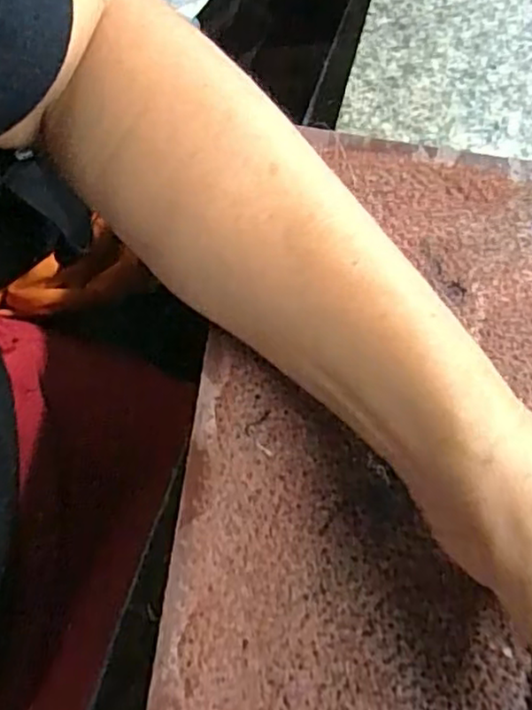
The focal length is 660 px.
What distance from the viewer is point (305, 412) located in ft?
0.871

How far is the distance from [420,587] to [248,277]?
4.84 inches

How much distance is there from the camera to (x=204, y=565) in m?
0.257

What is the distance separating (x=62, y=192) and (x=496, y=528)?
0.388m

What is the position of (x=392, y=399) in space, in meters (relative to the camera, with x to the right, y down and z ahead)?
(0.039, 0.011, 0.211)

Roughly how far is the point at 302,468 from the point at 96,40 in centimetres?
17.5

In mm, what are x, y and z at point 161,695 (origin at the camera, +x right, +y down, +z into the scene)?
(-33, 103, 251)

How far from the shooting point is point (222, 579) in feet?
0.841

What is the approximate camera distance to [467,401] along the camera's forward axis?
20.4 centimetres

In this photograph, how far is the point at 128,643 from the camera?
29.0 centimetres

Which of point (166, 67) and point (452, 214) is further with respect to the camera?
point (452, 214)

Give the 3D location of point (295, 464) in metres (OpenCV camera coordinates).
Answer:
(0.011, 0.036, 0.263)

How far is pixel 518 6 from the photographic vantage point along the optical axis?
0.327 metres

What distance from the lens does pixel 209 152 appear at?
222mm

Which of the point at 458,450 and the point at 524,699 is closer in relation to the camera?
the point at 458,450

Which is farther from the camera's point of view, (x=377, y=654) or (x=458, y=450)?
(x=377, y=654)

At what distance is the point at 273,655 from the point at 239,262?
0.426 ft

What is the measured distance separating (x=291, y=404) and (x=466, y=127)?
16.5 cm

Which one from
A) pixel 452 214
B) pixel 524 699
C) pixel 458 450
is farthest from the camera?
pixel 452 214

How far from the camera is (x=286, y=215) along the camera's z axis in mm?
219

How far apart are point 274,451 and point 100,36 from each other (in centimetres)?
16.7

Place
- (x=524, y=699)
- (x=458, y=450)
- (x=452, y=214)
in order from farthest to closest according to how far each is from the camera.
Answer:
1. (x=452, y=214)
2. (x=524, y=699)
3. (x=458, y=450)

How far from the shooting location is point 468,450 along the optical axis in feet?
0.662
